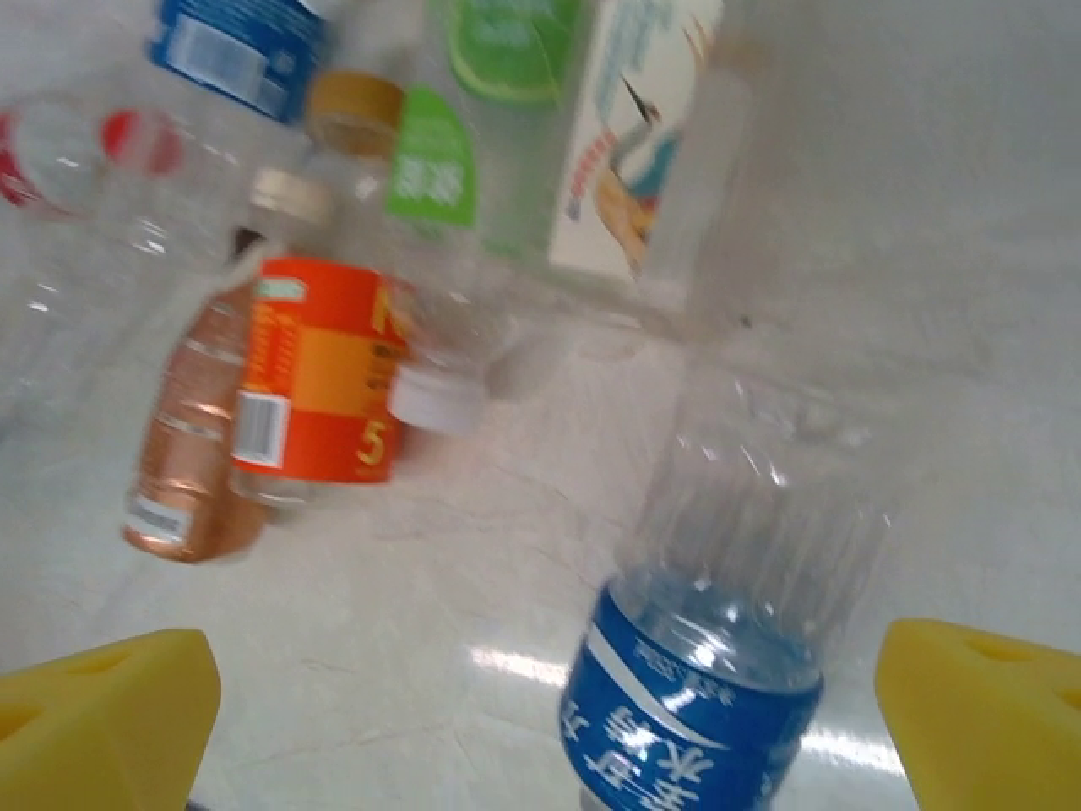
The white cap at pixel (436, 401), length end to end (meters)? 0.031 m
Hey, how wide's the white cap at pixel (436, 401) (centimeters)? 2.0 cm
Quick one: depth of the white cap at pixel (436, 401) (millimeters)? 220 mm
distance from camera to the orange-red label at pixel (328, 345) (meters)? 0.225 m
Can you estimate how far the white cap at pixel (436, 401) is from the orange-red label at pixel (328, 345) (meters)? 0.043 m
